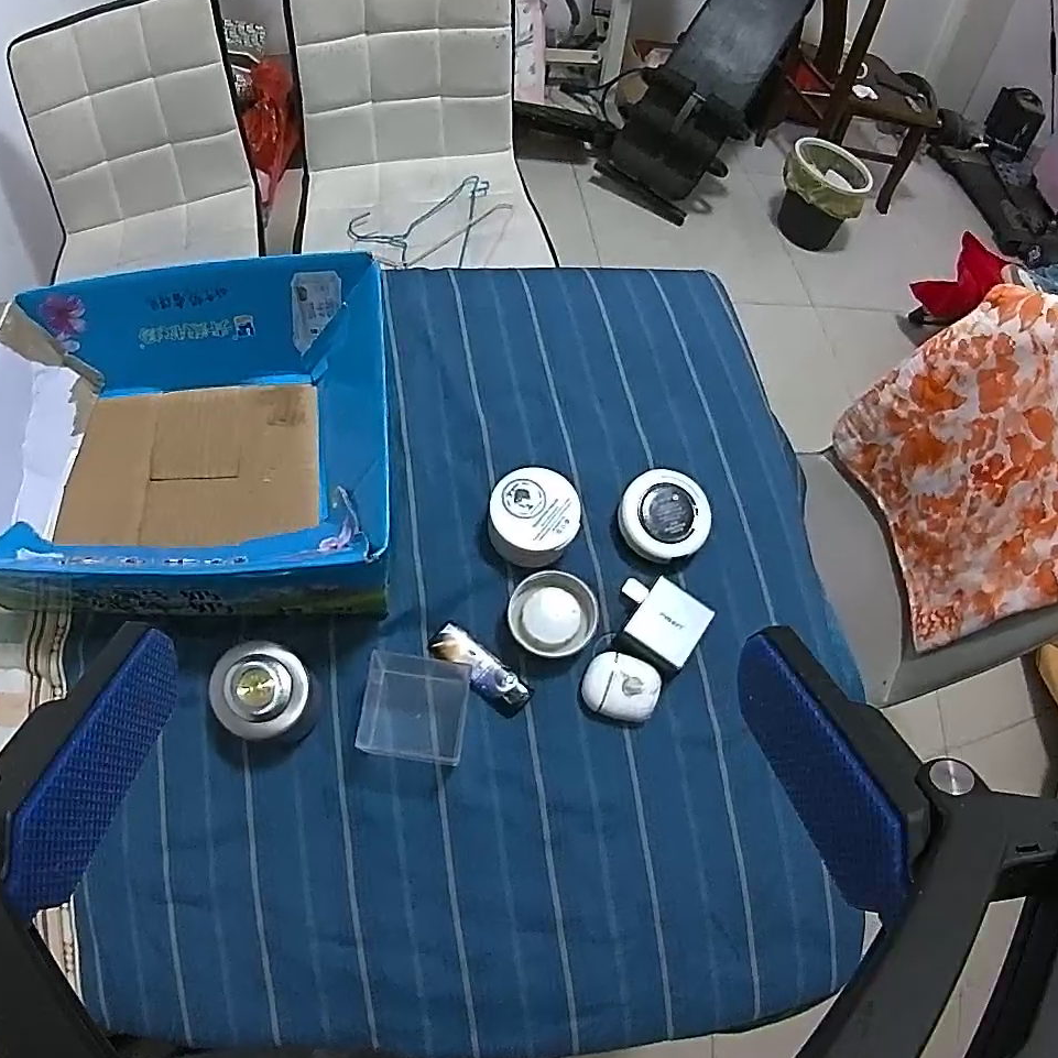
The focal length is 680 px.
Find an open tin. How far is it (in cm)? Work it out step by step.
Pixel: (552, 615)
Edges: (506, 614), (598, 614)
Span in pixels = 598 - 506 = 92 px
True span ≈ 6.4 cm
Depth = focal length × true span / span in pixels = 680 × 6.4 / 92 = 47.3 cm
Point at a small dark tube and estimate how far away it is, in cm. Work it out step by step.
Pixel: (480, 668)
Edges: (436, 633), (522, 706)
Span in pixels = √((522 - 436)² + (706 - 633)²) = 113 px
True span ≈ 7.9 cm
Depth = focal length × true span / span in pixels = 680 × 7.9 / 113 = 47.5 cm
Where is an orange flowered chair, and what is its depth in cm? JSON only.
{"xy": [1012, 437], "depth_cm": 58.8}
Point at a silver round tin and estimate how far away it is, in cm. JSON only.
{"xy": [260, 693], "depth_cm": 39.6}
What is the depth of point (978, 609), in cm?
60.2
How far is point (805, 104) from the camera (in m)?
1.67
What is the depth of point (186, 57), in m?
0.95
